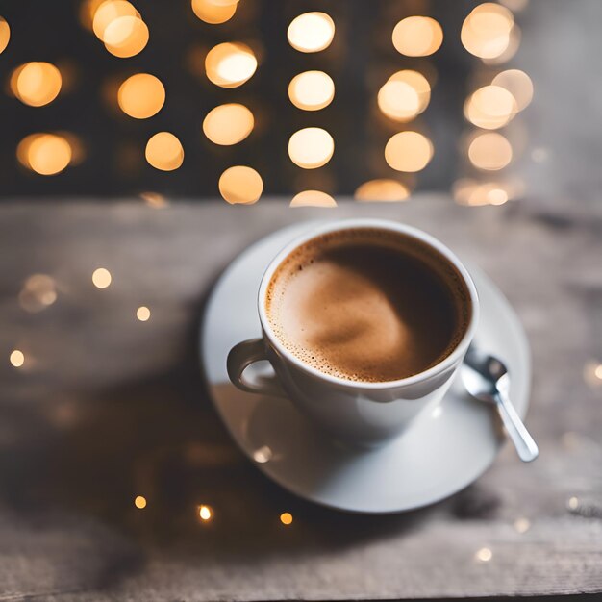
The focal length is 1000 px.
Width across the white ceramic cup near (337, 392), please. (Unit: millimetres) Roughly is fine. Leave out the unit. 90
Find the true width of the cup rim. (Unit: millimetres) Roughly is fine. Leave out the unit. 93
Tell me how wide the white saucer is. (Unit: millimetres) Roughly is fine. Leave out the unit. 131
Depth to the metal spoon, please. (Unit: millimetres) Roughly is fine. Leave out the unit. 435
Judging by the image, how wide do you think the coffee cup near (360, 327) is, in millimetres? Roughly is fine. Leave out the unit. 92
